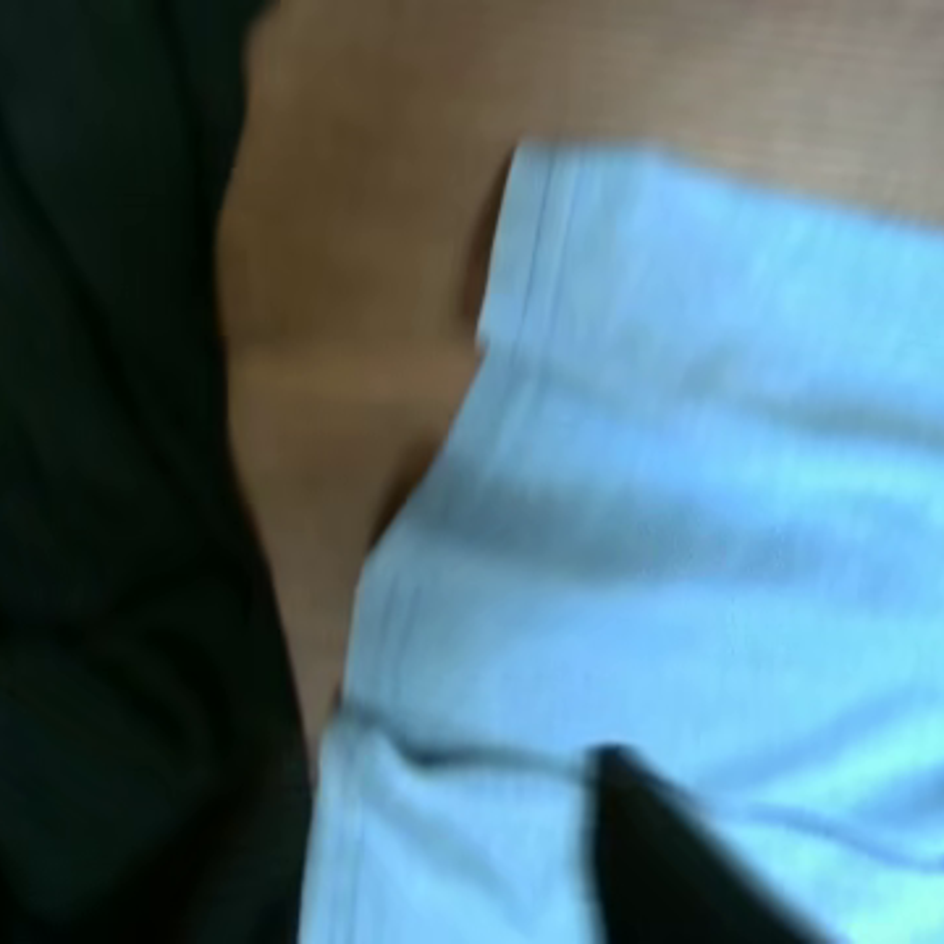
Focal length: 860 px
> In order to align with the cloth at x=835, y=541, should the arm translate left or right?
right
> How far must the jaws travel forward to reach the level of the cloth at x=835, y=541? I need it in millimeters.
about 113 mm
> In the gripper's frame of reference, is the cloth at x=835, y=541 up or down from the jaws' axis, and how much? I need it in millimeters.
down by 37 mm
